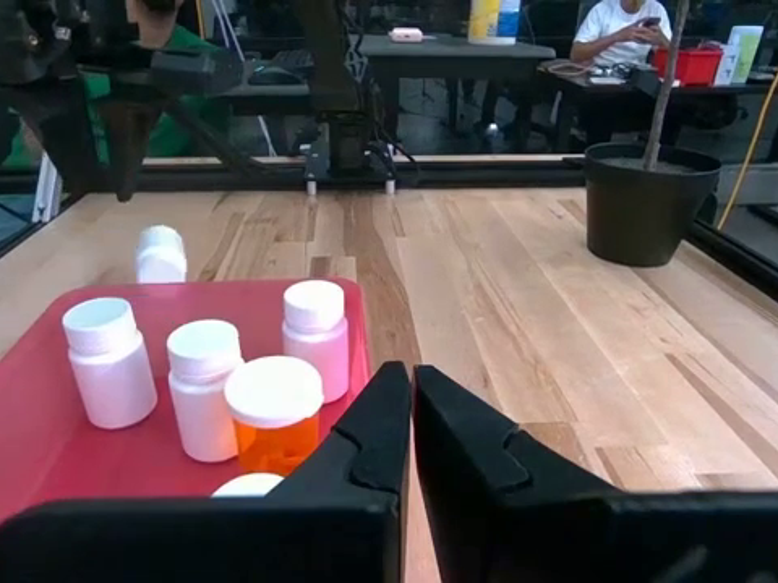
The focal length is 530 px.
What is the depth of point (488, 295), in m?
0.47
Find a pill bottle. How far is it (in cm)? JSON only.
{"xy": [106, 339], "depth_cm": 28.8}
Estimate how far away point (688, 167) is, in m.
0.53
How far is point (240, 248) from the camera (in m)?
0.56
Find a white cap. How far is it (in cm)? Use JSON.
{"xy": [271, 391], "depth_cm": 24.2}
